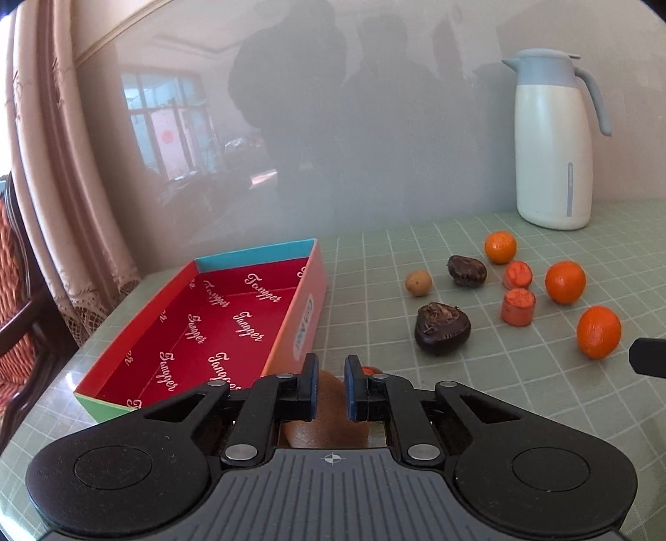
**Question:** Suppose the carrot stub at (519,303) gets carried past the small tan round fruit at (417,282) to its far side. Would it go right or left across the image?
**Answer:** Left

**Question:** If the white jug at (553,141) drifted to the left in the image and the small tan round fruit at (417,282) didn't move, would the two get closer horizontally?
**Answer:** Yes

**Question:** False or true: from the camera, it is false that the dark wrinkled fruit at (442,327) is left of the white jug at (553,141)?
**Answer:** False

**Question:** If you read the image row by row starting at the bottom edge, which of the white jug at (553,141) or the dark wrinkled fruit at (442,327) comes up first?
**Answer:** The dark wrinkled fruit

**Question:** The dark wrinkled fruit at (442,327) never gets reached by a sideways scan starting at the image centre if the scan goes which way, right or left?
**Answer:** Left

